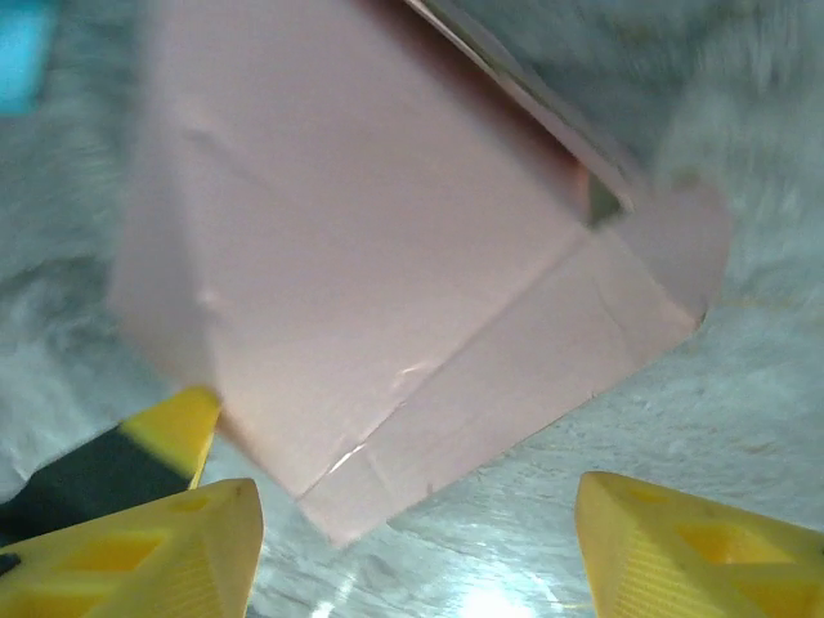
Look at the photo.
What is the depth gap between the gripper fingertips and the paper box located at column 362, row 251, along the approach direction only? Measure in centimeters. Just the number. 9.2
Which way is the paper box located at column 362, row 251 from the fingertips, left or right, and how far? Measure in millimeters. left by 18
